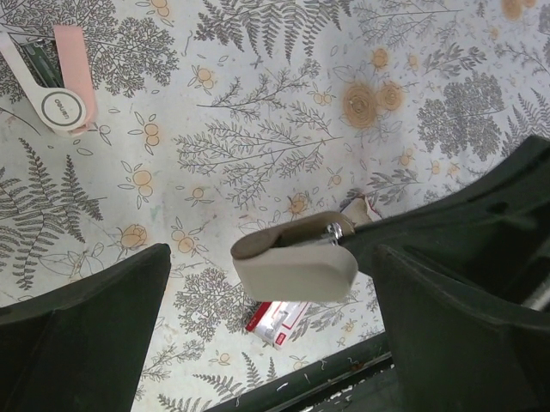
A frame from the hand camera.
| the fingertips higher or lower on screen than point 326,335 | higher |
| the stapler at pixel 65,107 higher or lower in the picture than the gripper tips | higher |
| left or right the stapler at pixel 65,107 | left |
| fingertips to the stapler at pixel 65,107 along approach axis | 3.8 in |
